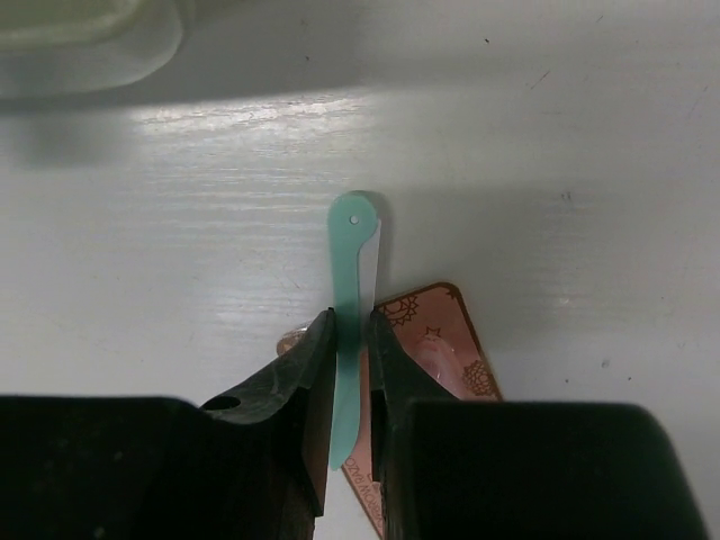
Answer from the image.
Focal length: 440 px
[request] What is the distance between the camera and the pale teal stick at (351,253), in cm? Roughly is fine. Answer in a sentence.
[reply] The camera is separated from the pale teal stick at (351,253) by 15 centimetres.
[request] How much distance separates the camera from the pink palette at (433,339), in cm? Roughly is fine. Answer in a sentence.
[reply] The estimated depth of the pink palette at (433,339) from the camera is 16 centimetres.
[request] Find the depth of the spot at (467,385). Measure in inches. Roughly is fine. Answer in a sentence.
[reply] The spot at (467,385) sits 6 inches from the camera.
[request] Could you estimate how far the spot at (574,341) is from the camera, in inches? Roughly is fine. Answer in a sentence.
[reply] The range from the camera to the spot at (574,341) is 6 inches.
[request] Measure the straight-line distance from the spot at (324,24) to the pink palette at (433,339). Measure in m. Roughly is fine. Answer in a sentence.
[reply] The vector from the spot at (324,24) to the pink palette at (433,339) has a length of 0.11 metres.
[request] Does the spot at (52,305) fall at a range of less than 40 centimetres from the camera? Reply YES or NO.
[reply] YES.
